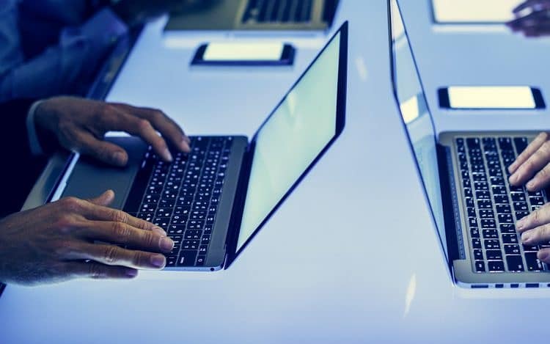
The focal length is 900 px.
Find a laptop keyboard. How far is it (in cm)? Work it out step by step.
Pixel: (182, 196)
Endpoints: (166, 267), (196, 138)
Size in the image = √((196 − 166)² + (267 − 138)²) = 132 px
Real size ≈ 13.8 cm
Depth = focal length × real size ÷ size in the image = 900 × 13.8 ÷ 132 = 94.1 cm
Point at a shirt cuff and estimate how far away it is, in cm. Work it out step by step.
Pixel: (32, 130)
Endpoints: (33, 103), (35, 155)
Size in the image = √((35 − 33)² + (155 − 103)²) = 52 px
Real size ≈ 6.1 cm
Depth = focal length × real size ÷ size in the image = 900 × 6.1 ÷ 52 = 105.6 cm
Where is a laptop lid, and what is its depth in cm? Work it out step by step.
Pixel: (293, 138)
Endpoints: (227, 264), (346, 22)
Size in the image = √((346 − 227)² + (264 − 22)²) = 270 px
Real size ≈ 26.9 cm
Depth = focal length × real size ÷ size in the image = 900 × 26.9 ÷ 270 = 89.7 cm
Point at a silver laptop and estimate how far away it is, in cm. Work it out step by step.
Pixel: (226, 169)
Endpoints: (26, 207), (345, 105)
Size in the image = √((345 − 26)² + (207 − 105)²) = 335 px
Real size ≈ 34.5 cm
Depth = focal length × real size ÷ size in the image = 900 × 34.5 ÷ 335 = 92.7 cm
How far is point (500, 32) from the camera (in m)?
1.153
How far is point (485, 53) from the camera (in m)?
1.118
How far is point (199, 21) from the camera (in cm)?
122.7
